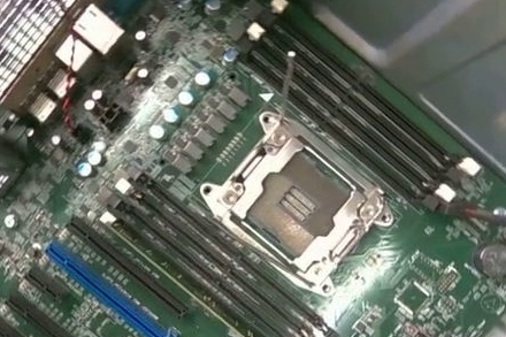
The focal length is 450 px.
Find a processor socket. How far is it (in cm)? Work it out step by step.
Pixel: (296, 201)
Edges: (245, 160), (351, 248)
Size in pixels = √((351 - 245)² + (248 - 160)²) = 138 px
Physical size ≈ 8.3 cm
Depth = focal length × physical size / size in pixels = 450 × 8.3 / 138 = 27.1 cm
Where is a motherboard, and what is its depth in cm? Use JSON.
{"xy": [237, 190], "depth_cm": 27.5}
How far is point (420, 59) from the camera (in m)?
0.235
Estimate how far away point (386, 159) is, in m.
0.271
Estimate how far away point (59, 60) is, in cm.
25.7
